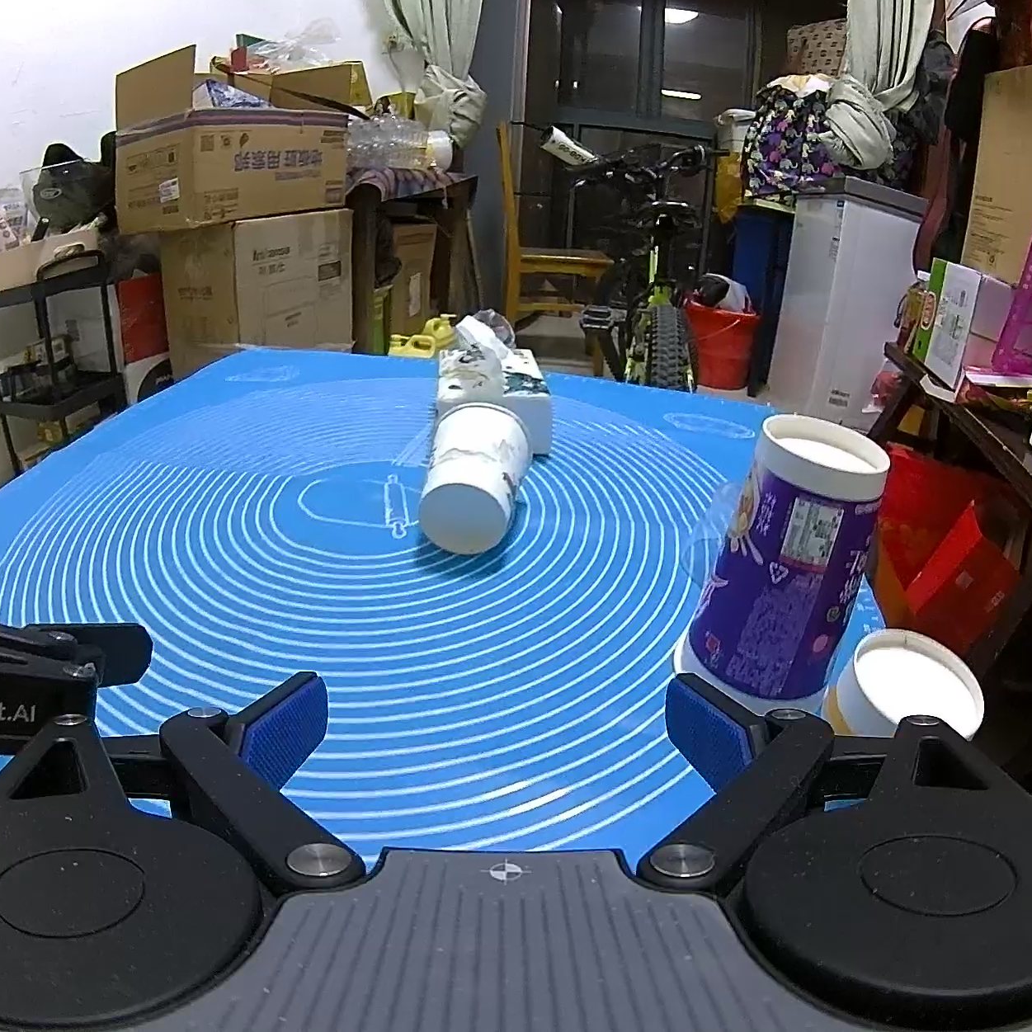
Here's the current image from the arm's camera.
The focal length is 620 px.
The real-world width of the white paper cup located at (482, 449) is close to 2 in.
